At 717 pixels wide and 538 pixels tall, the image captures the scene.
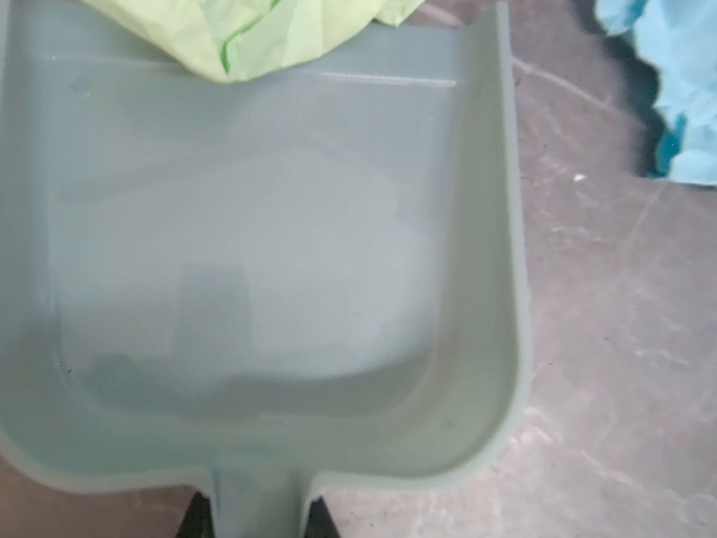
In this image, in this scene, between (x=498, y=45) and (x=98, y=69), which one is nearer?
(x=98, y=69)

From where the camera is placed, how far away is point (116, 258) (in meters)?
0.096

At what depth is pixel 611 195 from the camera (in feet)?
0.483

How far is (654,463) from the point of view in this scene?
0.496 feet

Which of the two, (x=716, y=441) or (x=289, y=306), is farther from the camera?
(x=716, y=441)

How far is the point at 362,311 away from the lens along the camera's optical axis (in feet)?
0.382

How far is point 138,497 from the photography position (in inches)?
3.94

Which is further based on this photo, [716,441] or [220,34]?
[716,441]

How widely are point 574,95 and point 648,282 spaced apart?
0.058 metres

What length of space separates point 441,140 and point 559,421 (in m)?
0.087

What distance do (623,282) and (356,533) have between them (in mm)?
107

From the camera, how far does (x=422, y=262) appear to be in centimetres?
12.3

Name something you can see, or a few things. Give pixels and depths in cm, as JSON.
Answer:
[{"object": "grey-blue dustpan", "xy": [244, 239], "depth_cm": 10.7}]

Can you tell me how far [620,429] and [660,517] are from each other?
2.9 cm

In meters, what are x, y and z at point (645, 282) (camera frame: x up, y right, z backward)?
(-0.004, 0.084, -0.150)

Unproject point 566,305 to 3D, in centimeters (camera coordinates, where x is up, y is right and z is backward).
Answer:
(-1.1, 6.0, -14.2)

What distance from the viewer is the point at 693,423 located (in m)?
0.155

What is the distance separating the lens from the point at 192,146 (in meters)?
0.104
